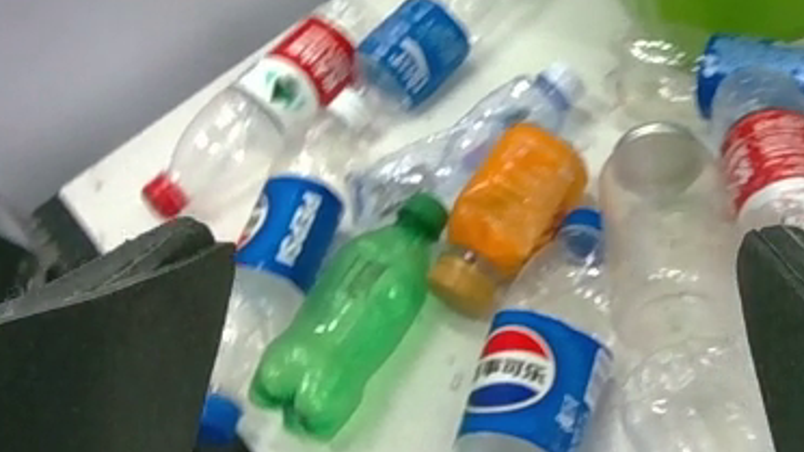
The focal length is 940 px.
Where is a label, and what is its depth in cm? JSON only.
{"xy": [541, 373], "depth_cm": 46.3}
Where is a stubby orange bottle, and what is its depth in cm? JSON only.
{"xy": [528, 187], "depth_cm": 56.1}
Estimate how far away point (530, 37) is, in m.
0.757
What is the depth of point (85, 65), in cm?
80.6
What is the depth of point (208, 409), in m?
0.525
